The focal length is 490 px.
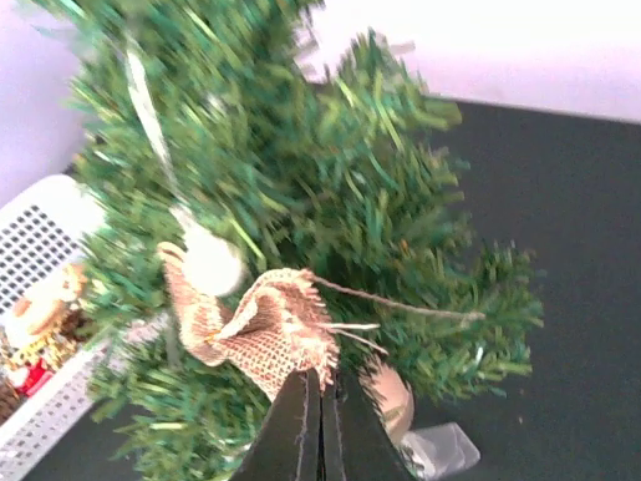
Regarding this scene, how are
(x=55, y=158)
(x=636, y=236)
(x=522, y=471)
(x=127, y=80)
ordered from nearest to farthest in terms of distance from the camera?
1. (x=127, y=80)
2. (x=522, y=471)
3. (x=636, y=236)
4. (x=55, y=158)

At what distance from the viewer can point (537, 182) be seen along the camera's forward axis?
1.818 ft

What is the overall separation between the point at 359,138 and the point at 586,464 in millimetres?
363

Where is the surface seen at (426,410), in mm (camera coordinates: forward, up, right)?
(437, -150, 93)

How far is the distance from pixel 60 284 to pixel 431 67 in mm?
552

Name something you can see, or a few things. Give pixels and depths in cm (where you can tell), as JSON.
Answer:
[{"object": "bow", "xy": [265, 324]}, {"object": "white bulb", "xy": [213, 261], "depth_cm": 12.5}]

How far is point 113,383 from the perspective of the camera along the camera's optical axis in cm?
23.6

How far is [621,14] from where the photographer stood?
48.9 centimetres

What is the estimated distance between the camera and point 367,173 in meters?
0.172

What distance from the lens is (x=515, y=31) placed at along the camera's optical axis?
1.818 ft

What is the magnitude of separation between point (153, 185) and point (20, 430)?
1.137 feet

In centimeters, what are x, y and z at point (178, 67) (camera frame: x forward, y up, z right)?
(14.7, 5.3, -4.4)

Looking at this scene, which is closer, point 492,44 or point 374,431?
point 374,431

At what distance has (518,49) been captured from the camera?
570 mm

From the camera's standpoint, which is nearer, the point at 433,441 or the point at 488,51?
the point at 433,441

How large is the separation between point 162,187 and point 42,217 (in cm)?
50.2

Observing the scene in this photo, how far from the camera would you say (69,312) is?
57.4 centimetres

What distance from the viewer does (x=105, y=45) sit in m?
0.150
